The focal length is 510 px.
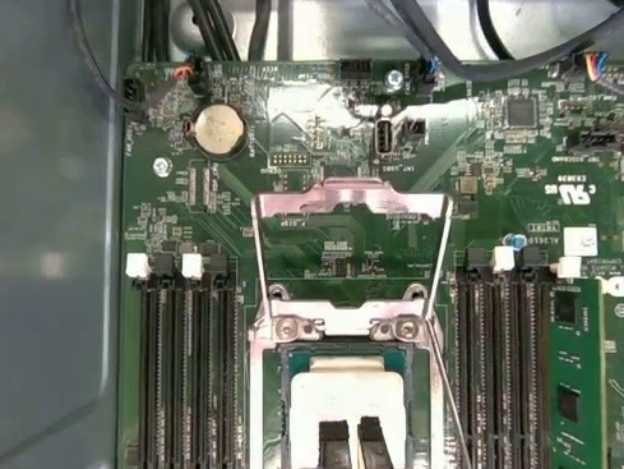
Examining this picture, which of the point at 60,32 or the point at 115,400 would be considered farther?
the point at 115,400

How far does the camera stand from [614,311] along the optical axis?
0.650 feet

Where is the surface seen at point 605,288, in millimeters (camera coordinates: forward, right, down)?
(199, 117, 21)

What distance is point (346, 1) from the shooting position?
22.4cm

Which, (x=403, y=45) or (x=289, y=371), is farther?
(x=403, y=45)

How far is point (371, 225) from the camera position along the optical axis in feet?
0.665

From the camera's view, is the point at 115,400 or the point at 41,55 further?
the point at 115,400

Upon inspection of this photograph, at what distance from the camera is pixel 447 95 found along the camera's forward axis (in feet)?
0.675

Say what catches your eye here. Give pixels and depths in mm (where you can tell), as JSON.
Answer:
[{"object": "thin wire lever", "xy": [452, 403]}, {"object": "cpu cover", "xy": [351, 194], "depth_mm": 149}, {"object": "green memory stick", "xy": [574, 400], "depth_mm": 175}]

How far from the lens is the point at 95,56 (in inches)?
7.40

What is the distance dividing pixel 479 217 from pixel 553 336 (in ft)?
0.173

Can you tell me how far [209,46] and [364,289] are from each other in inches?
4.85

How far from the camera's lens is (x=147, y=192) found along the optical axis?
0.206 meters

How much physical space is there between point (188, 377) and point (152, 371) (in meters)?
0.014

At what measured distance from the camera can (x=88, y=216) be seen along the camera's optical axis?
183 millimetres

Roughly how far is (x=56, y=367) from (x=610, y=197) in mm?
213

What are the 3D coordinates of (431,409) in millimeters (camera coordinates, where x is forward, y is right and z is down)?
(195, 47, 68)

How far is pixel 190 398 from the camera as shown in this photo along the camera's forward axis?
0.199 metres
